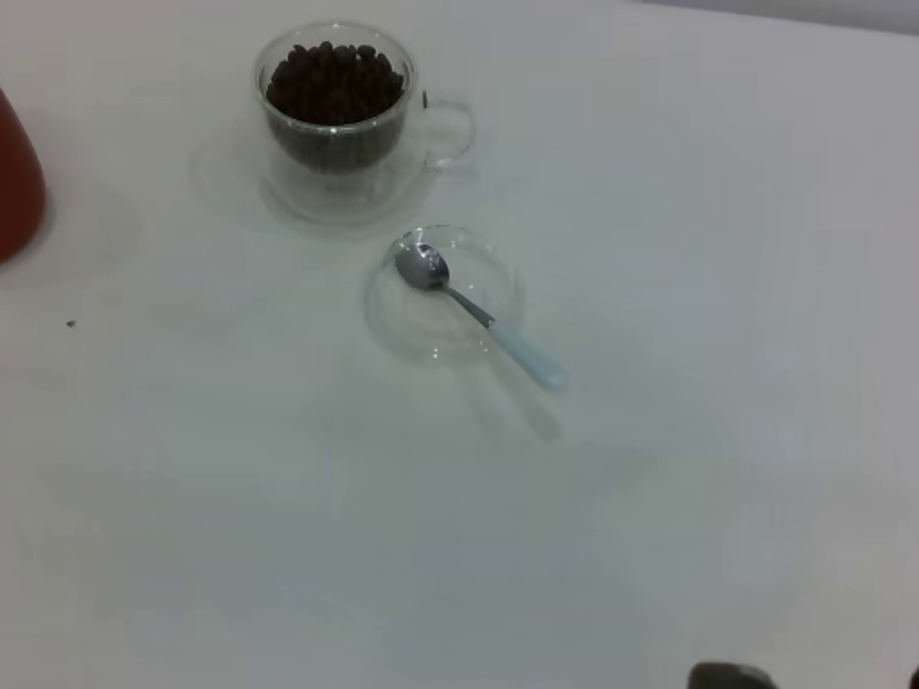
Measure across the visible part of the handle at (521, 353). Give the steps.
Physical size: about 5.0 cm
Opposite edges: (490, 328), (564, 386)
Size in the image = sqrt((564 - 490)^2 + (386 - 328)^2) = 94 px
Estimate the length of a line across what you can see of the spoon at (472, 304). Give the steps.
Physical size: about 11.7 cm
Opposite edges: (401, 250), (565, 376)
Size in the image = sqrt((565 - 401)^2 + (376 - 250)^2) = 207 px
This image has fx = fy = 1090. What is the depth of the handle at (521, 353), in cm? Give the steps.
Depth = focal length * physical size / size in the image = 1090 * 5.0 / 94 = 58.0 cm
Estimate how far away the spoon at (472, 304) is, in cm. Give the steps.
Depth = focal length * physical size / size in the image = 1090 * 11.7 / 207 = 61.6 cm
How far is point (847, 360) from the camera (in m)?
0.573
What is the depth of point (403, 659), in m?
0.485
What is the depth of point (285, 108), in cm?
58.3
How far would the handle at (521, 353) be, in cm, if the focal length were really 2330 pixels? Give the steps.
Depth = focal length * physical size / size in the image = 2330 * 5.0 / 94 = 123.9 cm
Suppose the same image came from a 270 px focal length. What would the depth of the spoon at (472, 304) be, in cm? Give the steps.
Depth = focal length * physical size / size in the image = 270 * 11.7 / 207 = 15.3 cm
